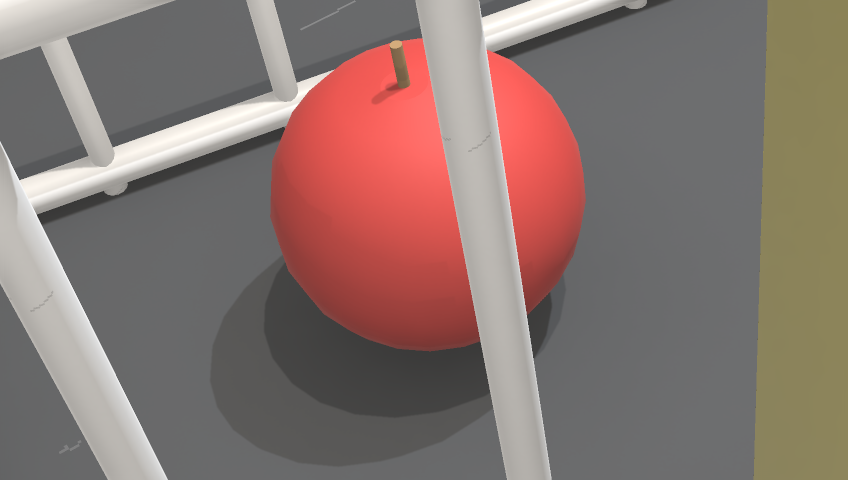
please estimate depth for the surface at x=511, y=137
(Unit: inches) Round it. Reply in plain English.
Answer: It's 11in away.
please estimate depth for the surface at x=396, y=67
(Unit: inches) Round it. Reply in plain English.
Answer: It's 11in away.
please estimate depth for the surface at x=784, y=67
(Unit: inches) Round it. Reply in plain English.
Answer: It's 6in away.
